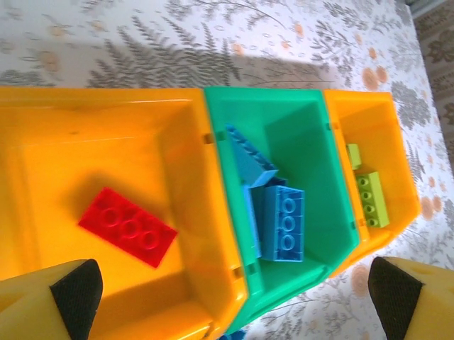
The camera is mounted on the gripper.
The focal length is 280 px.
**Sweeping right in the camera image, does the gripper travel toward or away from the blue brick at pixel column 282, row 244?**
toward

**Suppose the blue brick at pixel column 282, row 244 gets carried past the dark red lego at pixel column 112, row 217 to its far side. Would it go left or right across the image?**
left

